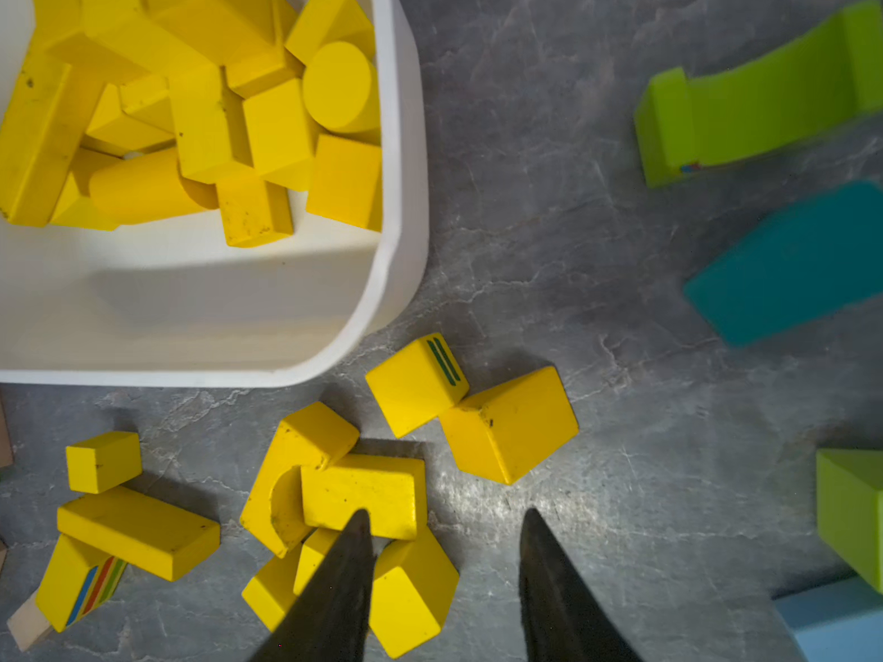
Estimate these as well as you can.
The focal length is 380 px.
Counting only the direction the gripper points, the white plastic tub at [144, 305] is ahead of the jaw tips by 140 millimeters.
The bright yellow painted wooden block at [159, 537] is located 200 millimeters from the end effector's fingertips.
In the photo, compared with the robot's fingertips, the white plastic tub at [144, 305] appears higher.
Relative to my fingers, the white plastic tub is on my left.
